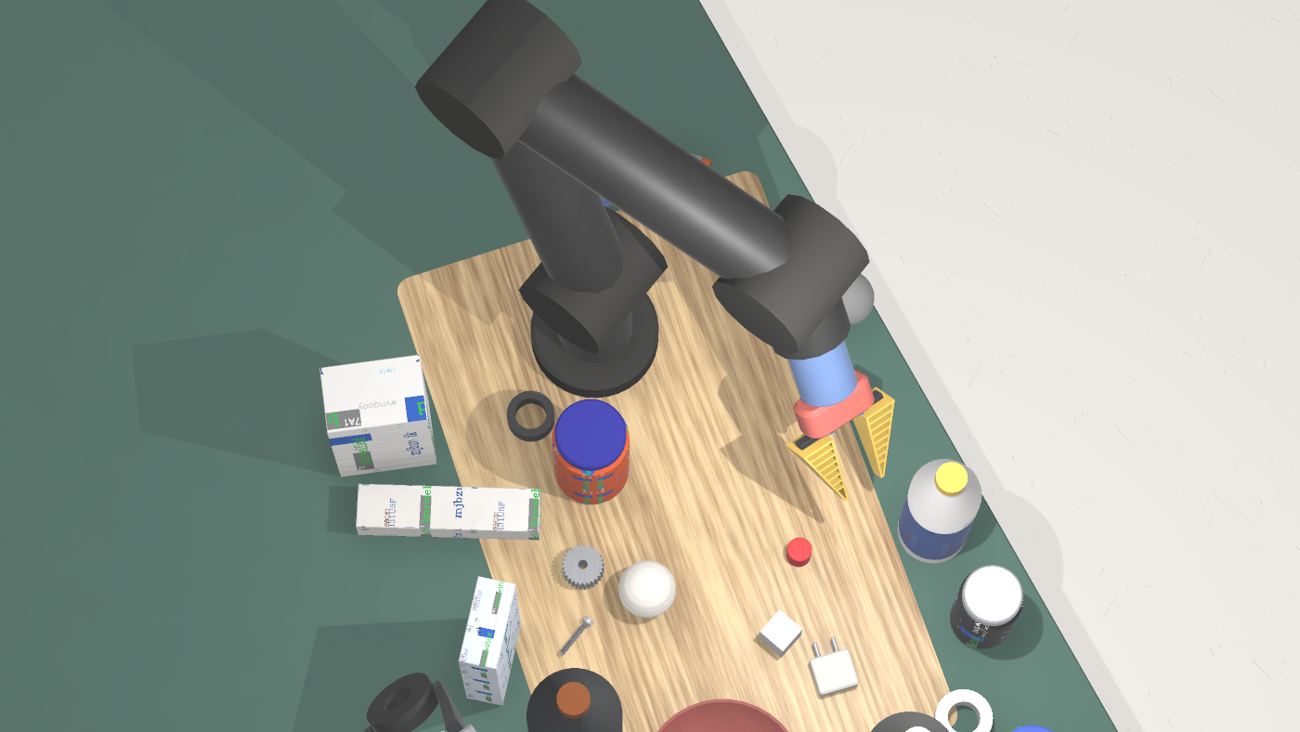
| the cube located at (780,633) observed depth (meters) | 3.2 |
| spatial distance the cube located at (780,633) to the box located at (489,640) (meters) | 0.3 |
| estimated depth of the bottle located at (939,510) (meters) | 3.1 |
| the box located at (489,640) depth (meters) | 3.0 |
